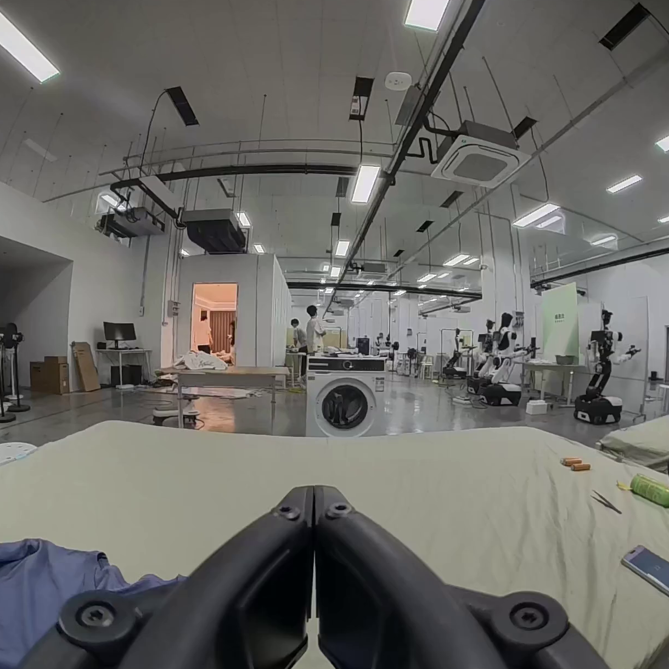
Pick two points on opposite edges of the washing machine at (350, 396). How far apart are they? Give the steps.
Physical size ≈ 54.4 cm
Opposite edges: (307, 395), (378, 397)
Size in the image = √((378 - 307)² + (397 - 395)²) = 71 px
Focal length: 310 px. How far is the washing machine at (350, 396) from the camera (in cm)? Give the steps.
Depth = focal length · physical size / size in the image = 310 · 54.4 / 71 = 237.5 cm
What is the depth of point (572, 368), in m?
3.909
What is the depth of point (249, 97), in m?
4.286
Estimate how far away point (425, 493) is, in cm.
70.4
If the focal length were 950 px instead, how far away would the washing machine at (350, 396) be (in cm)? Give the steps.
Depth = focal length · physical size / size in the image = 950 · 54.4 / 71 = 727.9 cm
